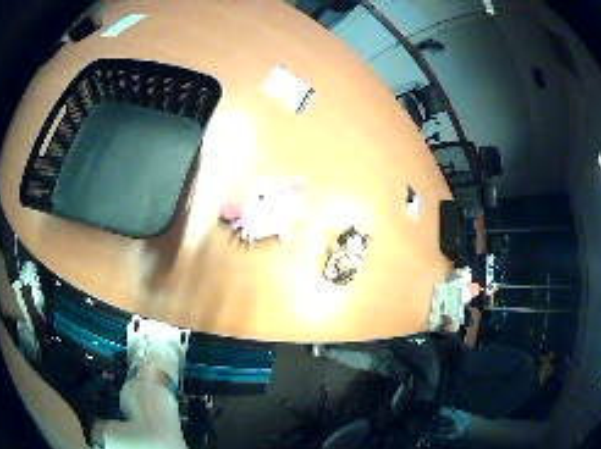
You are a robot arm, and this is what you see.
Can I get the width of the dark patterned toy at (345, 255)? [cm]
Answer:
~8.2 cm
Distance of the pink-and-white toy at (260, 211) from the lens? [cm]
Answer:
~32.4 cm
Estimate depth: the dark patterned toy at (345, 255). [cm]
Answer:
~50.4 cm
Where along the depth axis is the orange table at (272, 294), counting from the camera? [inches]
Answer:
~16.6 in
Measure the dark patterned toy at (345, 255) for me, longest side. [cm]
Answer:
~16.3 cm
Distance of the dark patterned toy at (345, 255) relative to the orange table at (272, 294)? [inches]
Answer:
~8.8 in
